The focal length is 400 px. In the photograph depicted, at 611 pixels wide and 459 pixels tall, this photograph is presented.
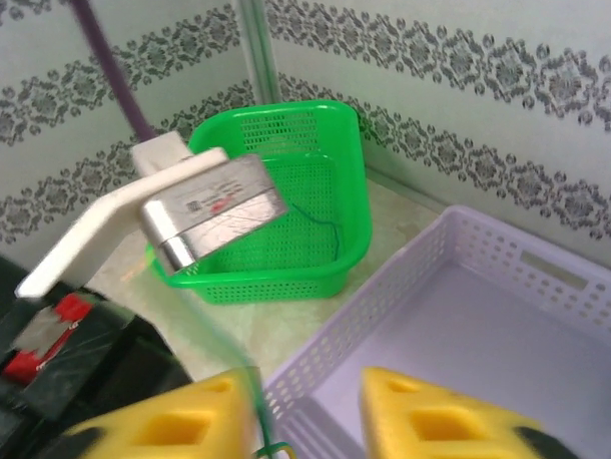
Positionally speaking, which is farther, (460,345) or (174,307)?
(174,307)

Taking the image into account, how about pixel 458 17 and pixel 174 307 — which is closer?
pixel 458 17

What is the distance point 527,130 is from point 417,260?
19.9 cm

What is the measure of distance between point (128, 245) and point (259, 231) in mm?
213

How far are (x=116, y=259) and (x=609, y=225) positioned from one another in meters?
0.660

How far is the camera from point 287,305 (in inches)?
19.70

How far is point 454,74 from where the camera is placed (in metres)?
0.491

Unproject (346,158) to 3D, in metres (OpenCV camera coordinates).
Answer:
(0.061, -0.105, 0.593)

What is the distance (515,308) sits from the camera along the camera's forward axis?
1.481 ft

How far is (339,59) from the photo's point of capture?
62.2cm

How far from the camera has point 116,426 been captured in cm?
6.5

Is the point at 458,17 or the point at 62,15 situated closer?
the point at 458,17

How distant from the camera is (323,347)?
0.386 metres

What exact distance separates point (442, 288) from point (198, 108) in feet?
1.731

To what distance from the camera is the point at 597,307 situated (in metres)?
0.396

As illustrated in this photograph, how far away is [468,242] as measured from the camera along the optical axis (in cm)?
47.8

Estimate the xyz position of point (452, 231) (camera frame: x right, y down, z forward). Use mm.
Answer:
(180, 2, 481)

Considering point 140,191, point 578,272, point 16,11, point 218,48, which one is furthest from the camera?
point 218,48

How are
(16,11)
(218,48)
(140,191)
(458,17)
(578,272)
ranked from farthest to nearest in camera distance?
(218,48)
(16,11)
(458,17)
(578,272)
(140,191)

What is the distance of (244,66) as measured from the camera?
29.58 inches

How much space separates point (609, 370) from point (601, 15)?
33.9cm

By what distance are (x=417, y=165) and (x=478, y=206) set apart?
4.44 inches

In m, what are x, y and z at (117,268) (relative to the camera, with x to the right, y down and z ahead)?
(-0.282, 0.058, 0.589)
